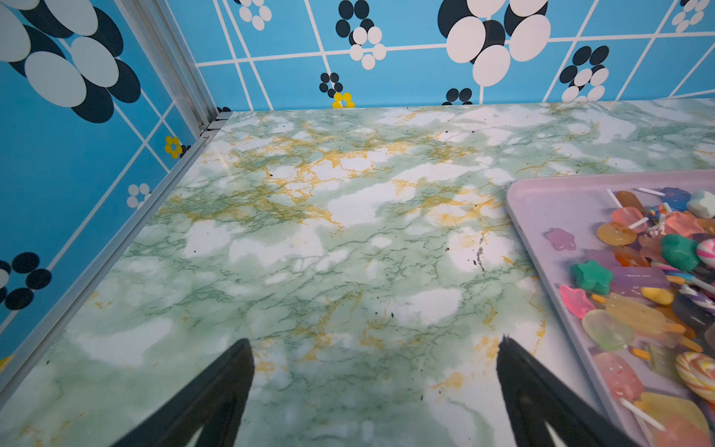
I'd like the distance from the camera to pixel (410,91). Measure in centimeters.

41.3 cm

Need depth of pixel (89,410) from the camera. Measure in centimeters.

15.2 cm

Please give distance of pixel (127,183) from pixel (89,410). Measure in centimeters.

24.0 cm

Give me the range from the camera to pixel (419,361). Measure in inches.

6.4 in

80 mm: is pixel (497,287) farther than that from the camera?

yes

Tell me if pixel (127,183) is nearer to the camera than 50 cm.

yes

